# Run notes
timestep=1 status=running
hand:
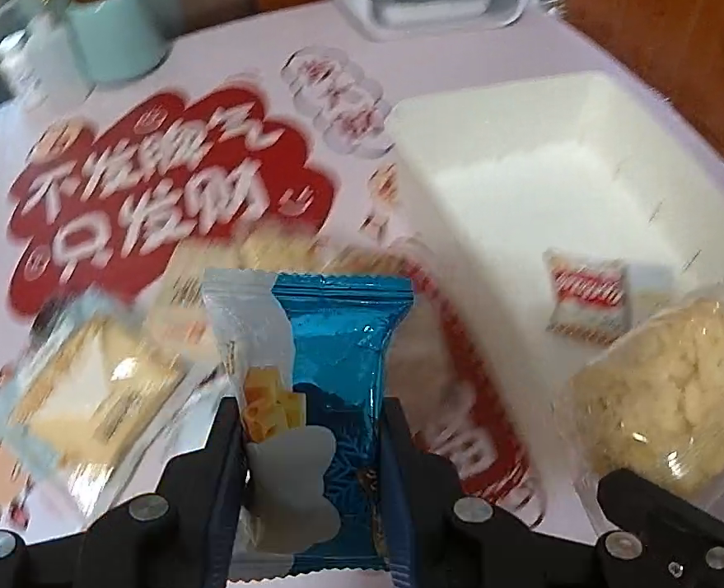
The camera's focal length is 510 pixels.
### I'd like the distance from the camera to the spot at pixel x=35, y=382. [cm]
30.5

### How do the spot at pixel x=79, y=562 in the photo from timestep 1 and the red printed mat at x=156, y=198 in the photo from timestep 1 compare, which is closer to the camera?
spot at pixel x=79, y=562 in the photo from timestep 1

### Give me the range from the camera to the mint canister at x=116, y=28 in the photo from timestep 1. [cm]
50.2

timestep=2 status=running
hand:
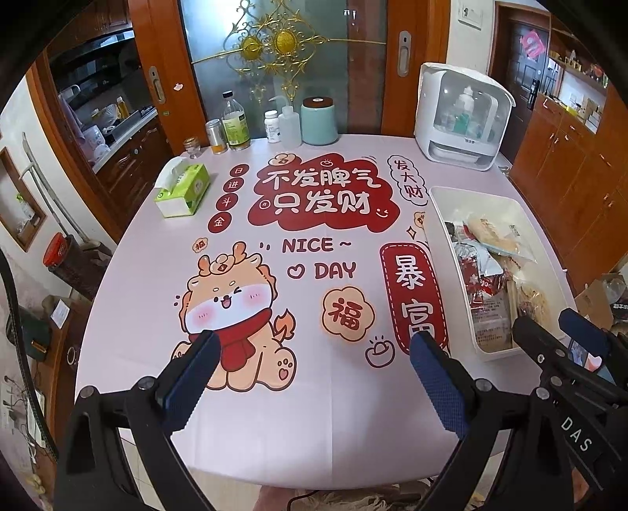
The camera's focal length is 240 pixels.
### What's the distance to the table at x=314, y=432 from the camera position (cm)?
26.8

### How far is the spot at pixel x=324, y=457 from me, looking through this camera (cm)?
24.6

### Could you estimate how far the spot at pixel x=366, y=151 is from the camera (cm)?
63.7

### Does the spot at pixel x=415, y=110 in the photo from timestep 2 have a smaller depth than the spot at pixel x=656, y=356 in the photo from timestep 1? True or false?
False.

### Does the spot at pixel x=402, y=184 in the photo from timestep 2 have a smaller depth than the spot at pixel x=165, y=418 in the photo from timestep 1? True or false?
False.

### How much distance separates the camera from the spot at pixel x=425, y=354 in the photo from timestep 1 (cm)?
31.3

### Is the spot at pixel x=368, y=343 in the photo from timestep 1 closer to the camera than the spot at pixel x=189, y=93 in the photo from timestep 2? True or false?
True.

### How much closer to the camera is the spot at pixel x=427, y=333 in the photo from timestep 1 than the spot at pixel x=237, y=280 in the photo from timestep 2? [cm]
8.5

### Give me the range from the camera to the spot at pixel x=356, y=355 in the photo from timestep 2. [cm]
32.8

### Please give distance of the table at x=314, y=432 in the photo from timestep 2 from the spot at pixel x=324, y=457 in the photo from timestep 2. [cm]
3.9

